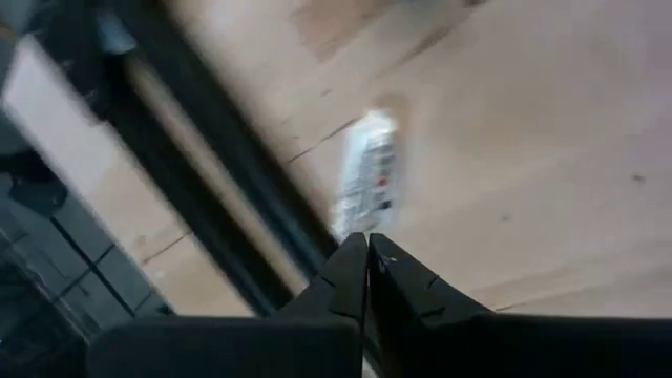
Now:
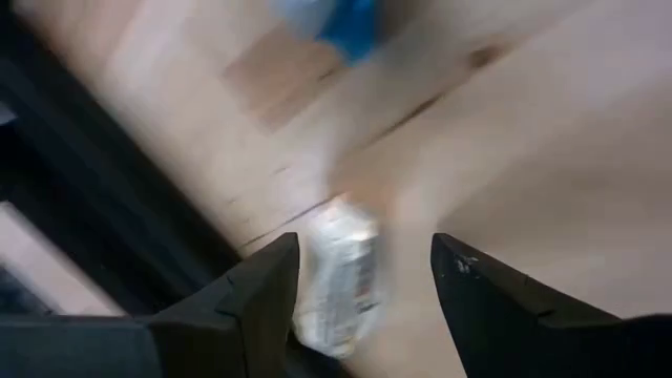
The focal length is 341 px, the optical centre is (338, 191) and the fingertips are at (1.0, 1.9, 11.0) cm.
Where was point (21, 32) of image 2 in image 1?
out of view
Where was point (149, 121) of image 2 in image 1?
[226, 55]
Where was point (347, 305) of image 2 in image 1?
[369, 193]
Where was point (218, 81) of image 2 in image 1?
[285, 21]
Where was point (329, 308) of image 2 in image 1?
[355, 194]
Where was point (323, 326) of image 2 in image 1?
[349, 213]
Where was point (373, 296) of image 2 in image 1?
[390, 192]
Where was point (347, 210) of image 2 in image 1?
[375, 115]
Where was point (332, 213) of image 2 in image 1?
[364, 118]
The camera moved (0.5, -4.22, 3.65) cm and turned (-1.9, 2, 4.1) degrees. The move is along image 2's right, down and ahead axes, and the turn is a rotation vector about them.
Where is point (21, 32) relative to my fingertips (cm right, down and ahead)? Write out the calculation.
Match in image 1: out of view, so can't triangulate
Estimated depth ≈ 12.2 cm
Right of the camera = (x − centre x) × depth ÷ focal length = (21 − 338) × 12.2 ÷ 341 = -11.3 cm
Down from the camera = (y − centre y) × depth ÷ focal length = (32 − 191) × 12.2 ÷ 341 = -5.7 cm
Offset = (right, down, depth) − fingertips = (-11.3, -5.7, 12.2) − (1.0, 1.9, 11.0) = (-12.3, -7.6, 1.2) cm
If I closed now, would that point be between the fingertips? no
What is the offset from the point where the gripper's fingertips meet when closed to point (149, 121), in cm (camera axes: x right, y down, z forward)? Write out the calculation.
Match in image 1: (226, 55)
Lens distortion: small
Corrected for the turn = (226, 55) rotated by (1.9, -2, -4.1) degrees = (201, 49)
Disparity in y = 49 − 121 = -72 px
Pixels from centre = 49 − 191 = -142 px
Depth = (focal length × move down − pixels from centre × move ahead) ÷ disparity = (341 × (-4.22) − (-142) × 3.65) ÷ (-72) = (-1439.02 − (-518.3)) ÷ (-72) = -920.72 ÷ (-72) = 12.8 cm
Right of the camera = (x − centre x) × depth ÷ focal length = (149 − 338) × 12.8 ÷ 341 = -7.1 cm
Down from the camera = (y − centre y) × depth ÷ focal length = (121 − 191) × 12.8 ÷ 341 = -2.6 cm
Offset = (right, down, depth) − fingertips = (-7.1, -2.6, 12.8) − (1.0, 1.9, 11.0) = (-8.1, -4.5, 1.8) cm
If I closed now, would that point be between the fingertips? no
